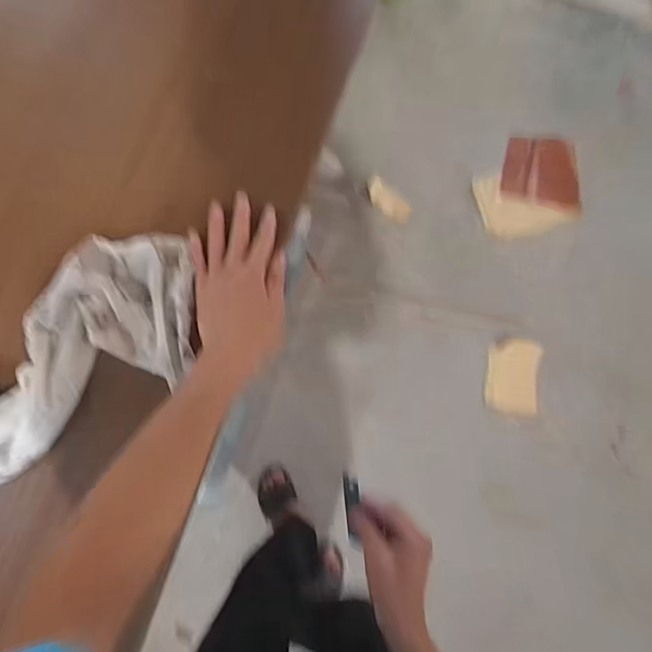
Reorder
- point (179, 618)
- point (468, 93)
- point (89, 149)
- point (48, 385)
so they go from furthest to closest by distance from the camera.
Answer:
point (468, 93) → point (179, 618) → point (89, 149) → point (48, 385)

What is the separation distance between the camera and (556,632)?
1.39m

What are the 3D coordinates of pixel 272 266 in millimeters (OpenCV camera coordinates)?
(-59, -66, 506)

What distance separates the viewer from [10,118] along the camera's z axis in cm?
56.4

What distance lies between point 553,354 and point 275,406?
32.91 inches

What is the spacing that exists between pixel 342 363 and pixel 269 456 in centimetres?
34.9

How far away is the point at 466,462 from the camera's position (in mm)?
1529

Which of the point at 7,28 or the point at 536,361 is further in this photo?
the point at 536,361

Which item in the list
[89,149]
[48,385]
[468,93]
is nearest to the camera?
[48,385]

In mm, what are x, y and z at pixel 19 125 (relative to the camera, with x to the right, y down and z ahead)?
(-376, -246, 564)

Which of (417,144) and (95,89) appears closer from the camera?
(95,89)

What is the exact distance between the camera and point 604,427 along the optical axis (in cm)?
150.1

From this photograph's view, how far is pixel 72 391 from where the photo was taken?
1.614 ft

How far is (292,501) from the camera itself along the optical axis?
1.31 metres

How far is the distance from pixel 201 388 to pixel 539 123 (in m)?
1.42

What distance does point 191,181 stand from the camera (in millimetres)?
536

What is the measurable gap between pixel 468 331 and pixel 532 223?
37.5cm

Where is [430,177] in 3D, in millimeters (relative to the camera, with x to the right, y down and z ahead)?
(329, -466, 1443)

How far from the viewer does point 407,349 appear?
5.023 ft

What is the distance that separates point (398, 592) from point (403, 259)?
113.2cm

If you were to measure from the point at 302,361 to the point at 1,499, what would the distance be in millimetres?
955

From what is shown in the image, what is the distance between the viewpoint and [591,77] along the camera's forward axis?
1333mm
